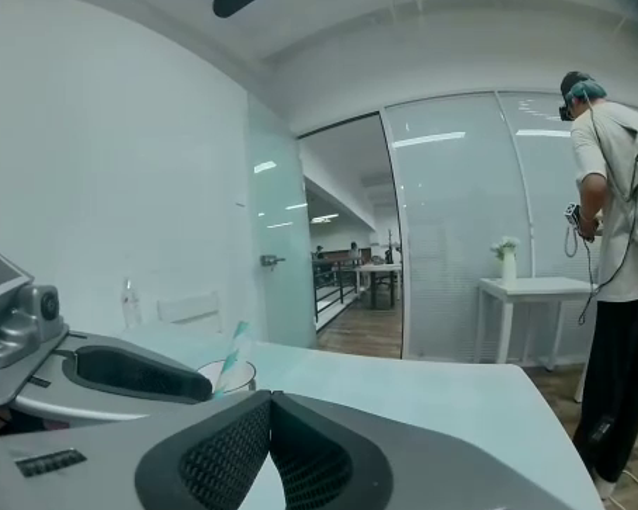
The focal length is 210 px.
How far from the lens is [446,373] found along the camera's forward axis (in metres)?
0.365

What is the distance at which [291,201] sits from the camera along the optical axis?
1958 mm

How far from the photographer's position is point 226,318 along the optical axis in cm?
111.6

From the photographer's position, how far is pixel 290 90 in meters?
2.184

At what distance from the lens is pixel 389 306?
3816 mm

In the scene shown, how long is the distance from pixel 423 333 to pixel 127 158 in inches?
91.86

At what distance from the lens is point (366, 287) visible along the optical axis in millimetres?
4888

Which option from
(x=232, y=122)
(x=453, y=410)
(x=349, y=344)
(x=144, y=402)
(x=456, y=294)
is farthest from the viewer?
(x=349, y=344)

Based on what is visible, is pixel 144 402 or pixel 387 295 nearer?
pixel 144 402

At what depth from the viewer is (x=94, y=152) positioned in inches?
20.96

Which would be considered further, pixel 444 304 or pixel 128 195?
pixel 444 304

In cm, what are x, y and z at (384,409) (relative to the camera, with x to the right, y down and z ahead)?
(11.3, 23.5, 28.4)

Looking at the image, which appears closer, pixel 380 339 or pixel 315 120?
pixel 315 120

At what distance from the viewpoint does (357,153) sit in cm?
243.4

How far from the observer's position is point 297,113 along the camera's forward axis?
2.170 metres

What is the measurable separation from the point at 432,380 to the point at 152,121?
4.712ft

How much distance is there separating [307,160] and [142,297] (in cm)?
244.1

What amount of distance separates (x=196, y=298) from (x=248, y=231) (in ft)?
1.994

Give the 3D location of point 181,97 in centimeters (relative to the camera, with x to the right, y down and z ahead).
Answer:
(-73.6, -96.5, 95.1)

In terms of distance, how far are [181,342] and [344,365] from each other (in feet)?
1.553

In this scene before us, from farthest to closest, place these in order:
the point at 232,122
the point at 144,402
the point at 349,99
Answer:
the point at 349,99, the point at 232,122, the point at 144,402

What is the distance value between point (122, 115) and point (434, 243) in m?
2.185

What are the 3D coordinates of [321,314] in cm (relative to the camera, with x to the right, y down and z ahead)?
(5.1, 93.2, 331.4)
